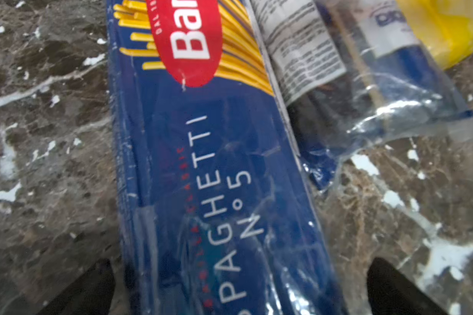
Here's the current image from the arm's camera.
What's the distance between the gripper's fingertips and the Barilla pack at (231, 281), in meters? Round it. I estimate 0.01 m.
